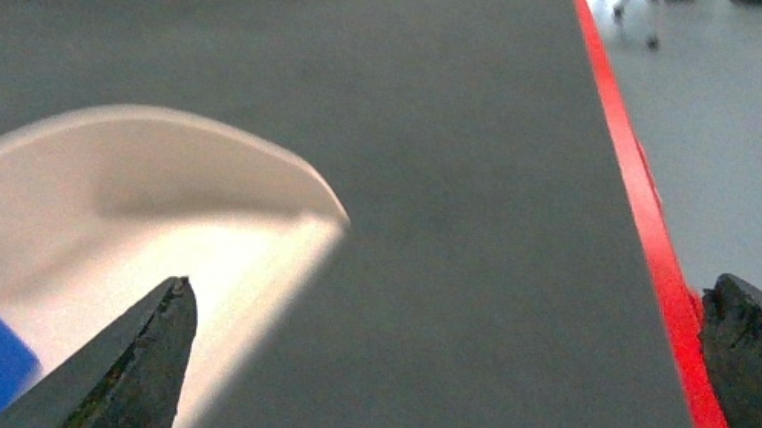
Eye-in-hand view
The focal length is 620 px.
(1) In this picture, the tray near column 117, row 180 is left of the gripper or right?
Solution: Confirmed: left.
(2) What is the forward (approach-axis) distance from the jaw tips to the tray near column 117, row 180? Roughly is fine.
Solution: 21 cm forward.
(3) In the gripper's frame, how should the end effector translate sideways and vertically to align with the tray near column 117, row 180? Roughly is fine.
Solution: The gripper should go 16 cm left and 12 cm down.
